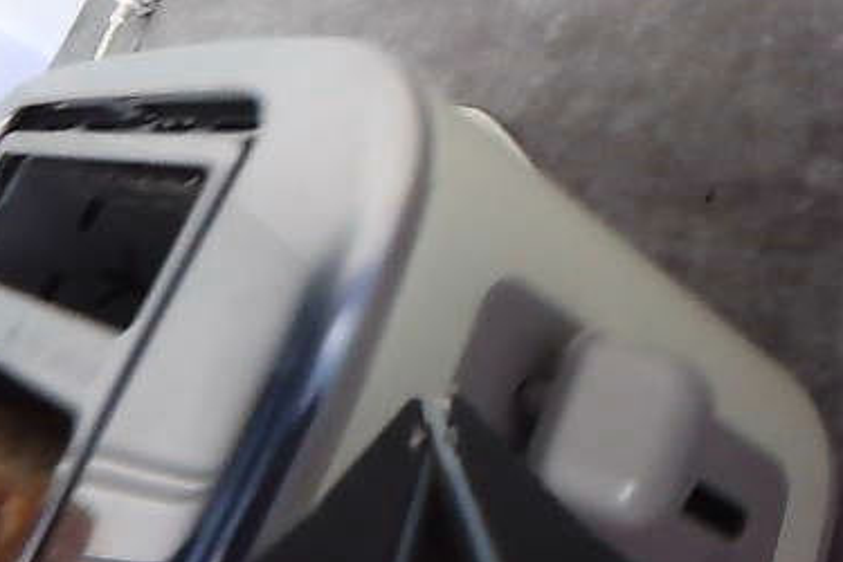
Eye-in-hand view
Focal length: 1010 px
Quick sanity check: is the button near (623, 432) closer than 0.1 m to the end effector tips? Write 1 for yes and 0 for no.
1
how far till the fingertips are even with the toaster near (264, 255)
5.0 cm
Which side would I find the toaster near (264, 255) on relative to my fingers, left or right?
Left
